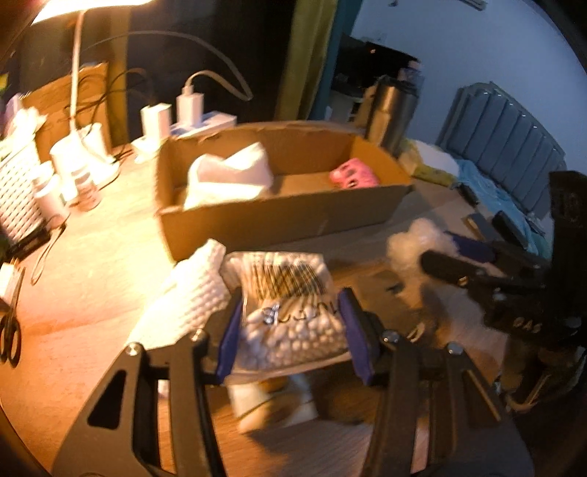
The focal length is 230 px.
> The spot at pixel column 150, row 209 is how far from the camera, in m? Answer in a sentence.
The depth of the spot at pixel column 150, row 209 is 0.219m.
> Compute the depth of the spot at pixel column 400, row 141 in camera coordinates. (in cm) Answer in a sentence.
The spot at pixel column 400, row 141 lies at roughly 39.1cm from the camera.
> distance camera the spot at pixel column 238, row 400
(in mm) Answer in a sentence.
The spot at pixel column 238, row 400 appears at a camera distance of 103mm.
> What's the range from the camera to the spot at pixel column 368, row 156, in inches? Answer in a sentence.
The camera sees the spot at pixel column 368, row 156 at a depth of 11.3in.
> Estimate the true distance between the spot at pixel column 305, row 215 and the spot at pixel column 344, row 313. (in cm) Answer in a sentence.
The 3D distance between the spot at pixel column 305, row 215 and the spot at pixel column 344, row 313 comes to 10.4cm.
